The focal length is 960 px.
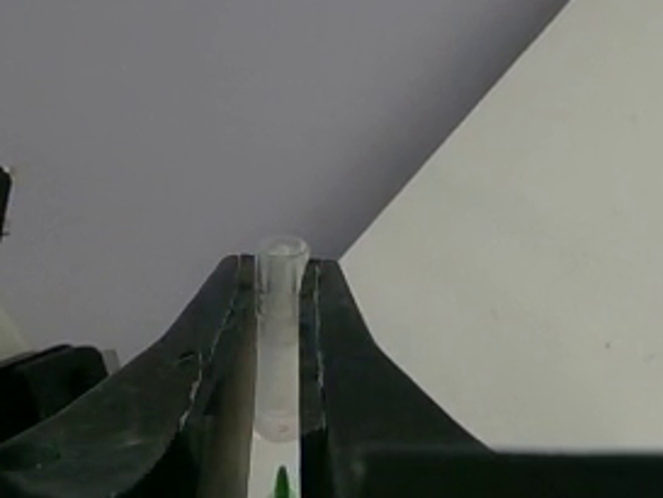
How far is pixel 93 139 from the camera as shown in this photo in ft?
2.266

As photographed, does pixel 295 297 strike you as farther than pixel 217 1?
No

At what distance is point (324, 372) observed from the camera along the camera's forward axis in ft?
0.322

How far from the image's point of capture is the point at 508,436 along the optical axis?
0.547 metres

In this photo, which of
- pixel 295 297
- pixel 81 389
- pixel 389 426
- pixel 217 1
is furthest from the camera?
pixel 217 1

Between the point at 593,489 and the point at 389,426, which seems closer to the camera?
the point at 593,489

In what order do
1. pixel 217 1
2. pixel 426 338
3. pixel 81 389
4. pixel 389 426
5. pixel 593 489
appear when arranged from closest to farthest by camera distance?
pixel 593 489 < pixel 389 426 < pixel 81 389 < pixel 426 338 < pixel 217 1

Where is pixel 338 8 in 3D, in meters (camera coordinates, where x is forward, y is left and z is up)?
(0.750, -0.006, 0.193)

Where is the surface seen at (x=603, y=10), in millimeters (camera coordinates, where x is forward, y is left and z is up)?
(744, -216, 189)

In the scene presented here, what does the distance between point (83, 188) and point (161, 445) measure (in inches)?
25.42

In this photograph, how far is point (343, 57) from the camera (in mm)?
765

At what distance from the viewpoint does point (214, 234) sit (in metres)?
0.758

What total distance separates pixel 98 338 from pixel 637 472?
0.729m

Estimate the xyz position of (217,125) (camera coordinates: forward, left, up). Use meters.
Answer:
(0.732, 0.088, 0.096)

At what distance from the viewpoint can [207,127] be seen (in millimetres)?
729

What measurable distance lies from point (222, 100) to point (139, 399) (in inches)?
25.72

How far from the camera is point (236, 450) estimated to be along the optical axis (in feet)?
0.289

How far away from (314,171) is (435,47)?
0.491 ft

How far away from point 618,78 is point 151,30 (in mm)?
341

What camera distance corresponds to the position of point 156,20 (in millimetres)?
686

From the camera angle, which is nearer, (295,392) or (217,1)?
(295,392)

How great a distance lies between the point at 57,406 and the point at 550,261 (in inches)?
16.96

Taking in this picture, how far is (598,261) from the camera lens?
589 millimetres
